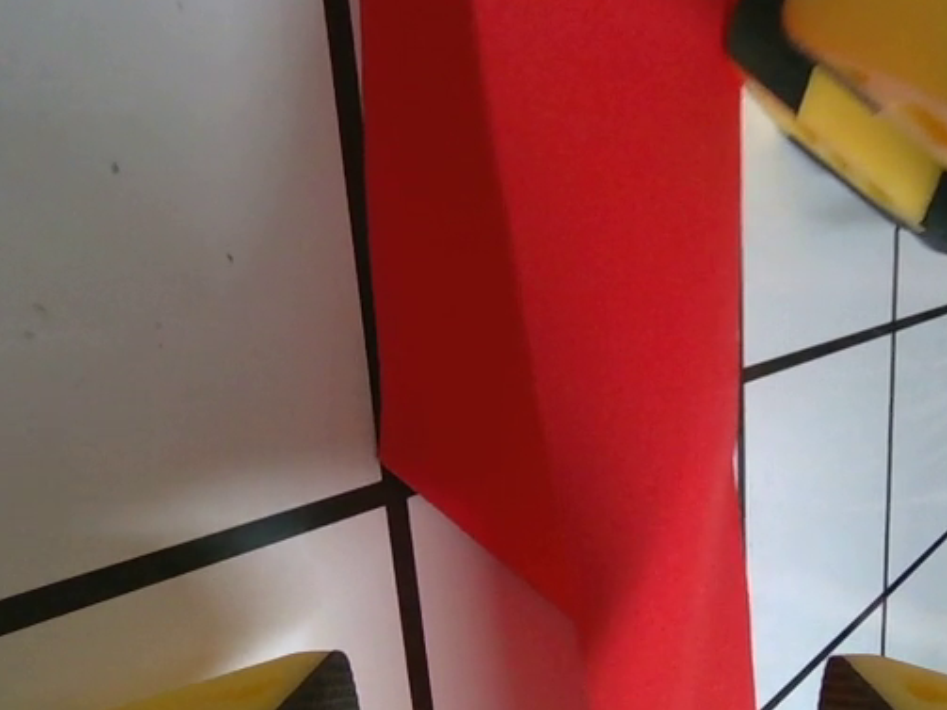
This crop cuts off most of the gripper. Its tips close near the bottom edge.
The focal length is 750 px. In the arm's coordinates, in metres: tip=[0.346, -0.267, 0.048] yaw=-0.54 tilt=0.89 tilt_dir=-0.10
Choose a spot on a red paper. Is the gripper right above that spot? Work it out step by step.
Red paper: at (552, 102)
Going straight down, the gripper lands at: (408, 611)
Error right in the picture ≈ 0.025 m
Error up in the picture ≈ 0.081 m
Picture right, in the arm's axes = (cos(yaw), sin(yaw)) = (cos(-0.54), sin(-0.54)) = (0.858, -0.514)
Picture up, in the arm's axes = (-sin(yaw), cos(yaw)) = (0.514, 0.858)
Move = error right · picture right + error up · picture up = 0.025 · (0.858, -0.514) + 0.081 · (0.514, 0.858) = (0.063, 0.057) m
New position = tip + move = (0.346, -0.267) + (0.063, 0.057) = (0.409, -0.210) m
Length of the move = √(0.063² + 0.057²) = 0.085 m
Lined up (within 0.02 m)? 0.085 ≥ 0.02, so no
